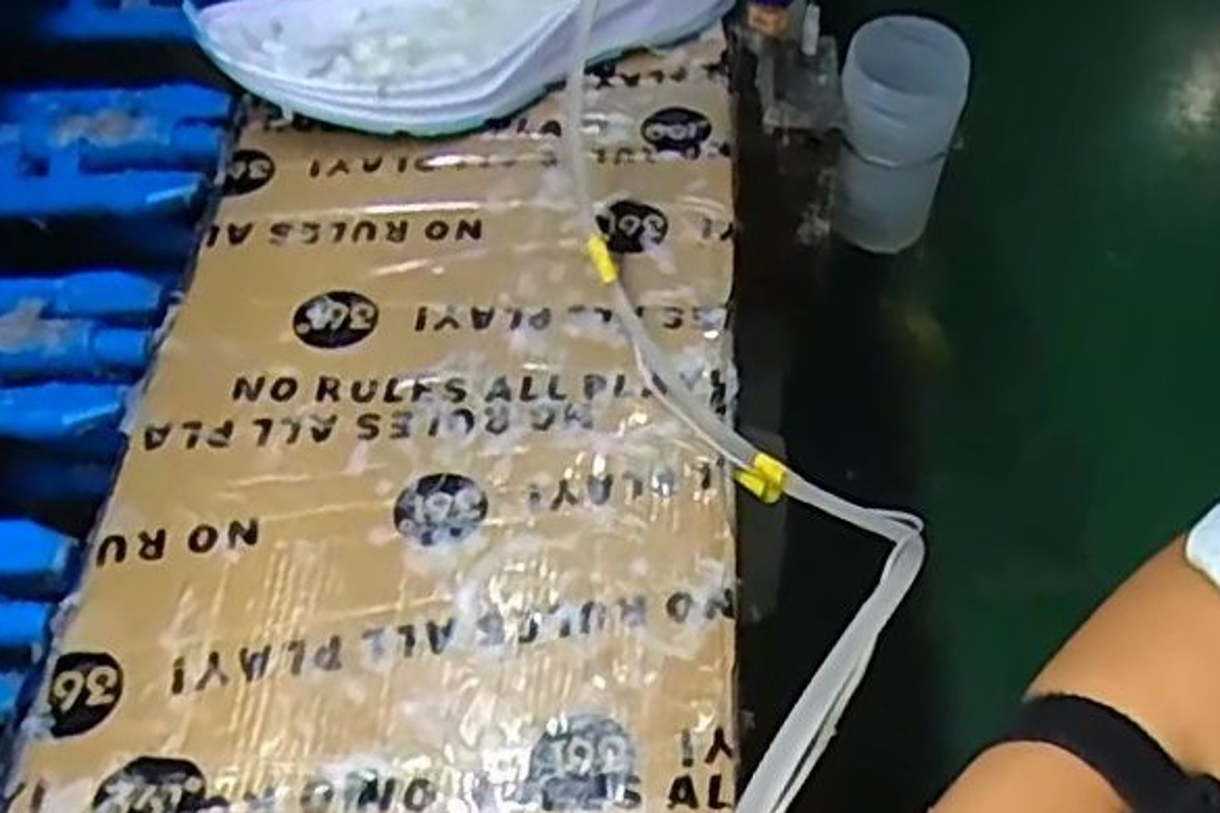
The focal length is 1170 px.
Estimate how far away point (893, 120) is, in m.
0.69
